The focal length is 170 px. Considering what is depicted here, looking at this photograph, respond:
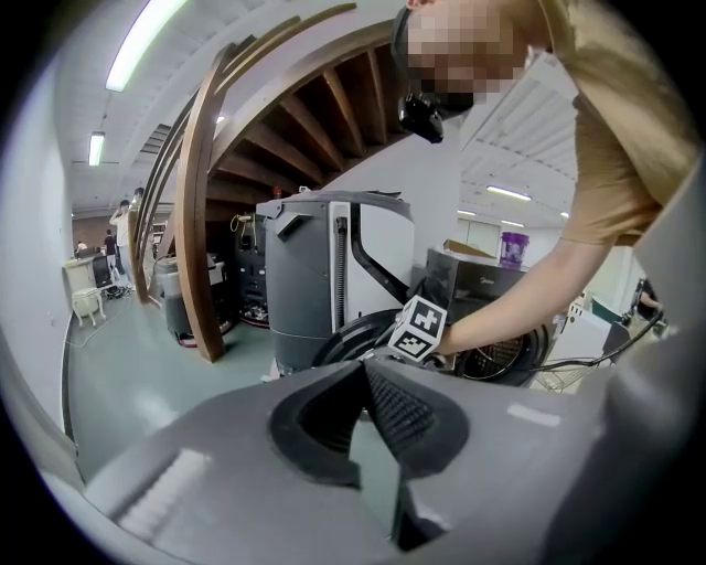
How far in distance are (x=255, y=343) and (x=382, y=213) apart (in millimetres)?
1363

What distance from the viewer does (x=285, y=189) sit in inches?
56.97

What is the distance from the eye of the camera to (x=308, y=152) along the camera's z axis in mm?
1231

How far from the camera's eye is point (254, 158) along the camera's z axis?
3.166 ft

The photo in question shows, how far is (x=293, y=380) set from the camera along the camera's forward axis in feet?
0.26

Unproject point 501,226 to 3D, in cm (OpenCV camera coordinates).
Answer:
(512.4, -188.7, 468.2)

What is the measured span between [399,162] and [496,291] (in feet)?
5.66

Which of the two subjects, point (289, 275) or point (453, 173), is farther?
point (453, 173)

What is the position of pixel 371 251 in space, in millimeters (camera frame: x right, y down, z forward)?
(52, -109, 626)

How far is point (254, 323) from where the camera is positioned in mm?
1457

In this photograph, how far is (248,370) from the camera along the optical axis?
934mm

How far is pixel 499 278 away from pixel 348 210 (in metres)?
0.57

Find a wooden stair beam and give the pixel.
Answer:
(200,222)

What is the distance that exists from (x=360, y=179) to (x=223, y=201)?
1370mm

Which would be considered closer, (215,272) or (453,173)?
(215,272)

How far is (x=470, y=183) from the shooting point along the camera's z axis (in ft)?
10.78

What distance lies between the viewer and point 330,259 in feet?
2.04
